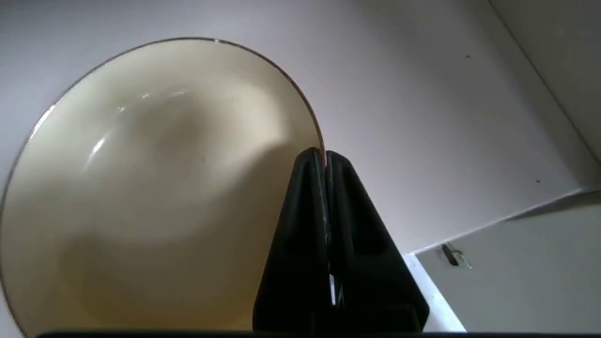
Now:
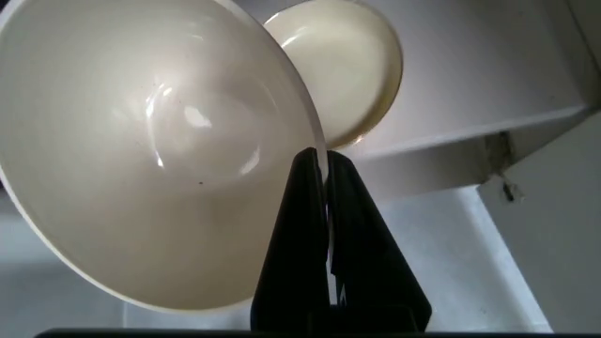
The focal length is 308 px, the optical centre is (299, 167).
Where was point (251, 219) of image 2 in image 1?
out of view
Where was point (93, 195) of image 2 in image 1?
out of view
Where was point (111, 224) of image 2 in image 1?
out of view
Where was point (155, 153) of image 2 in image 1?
out of view
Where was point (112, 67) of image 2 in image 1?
out of view
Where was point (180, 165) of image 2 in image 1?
out of view
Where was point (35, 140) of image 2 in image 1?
out of view
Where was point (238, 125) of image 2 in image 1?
out of view
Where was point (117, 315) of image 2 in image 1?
out of view
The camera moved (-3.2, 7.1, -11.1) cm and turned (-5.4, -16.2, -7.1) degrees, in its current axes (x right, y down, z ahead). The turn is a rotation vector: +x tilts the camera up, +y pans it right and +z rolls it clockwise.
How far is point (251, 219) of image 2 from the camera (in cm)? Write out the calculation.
In image 1: out of view, so can't triangulate
Depth by eye ≈ 17.6 cm
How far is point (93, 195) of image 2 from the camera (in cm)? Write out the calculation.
In image 1: out of view, so can't triangulate
Depth by eye ≈ 17.0 cm
